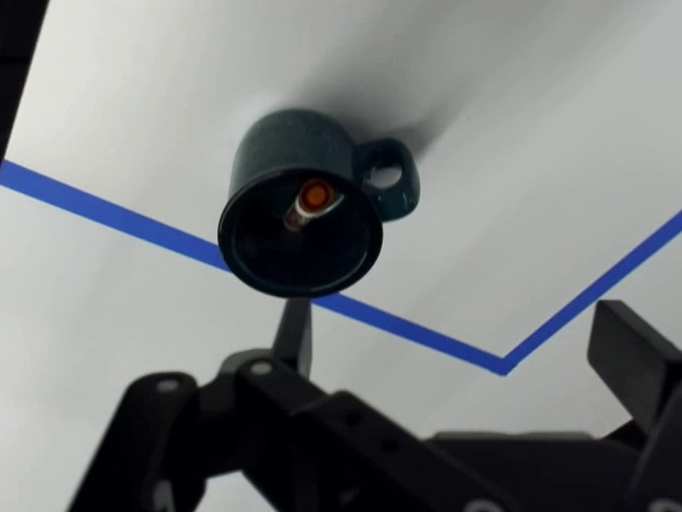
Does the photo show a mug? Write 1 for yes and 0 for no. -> 1
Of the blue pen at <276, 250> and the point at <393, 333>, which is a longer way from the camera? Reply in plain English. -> I can't see the blue pen here.
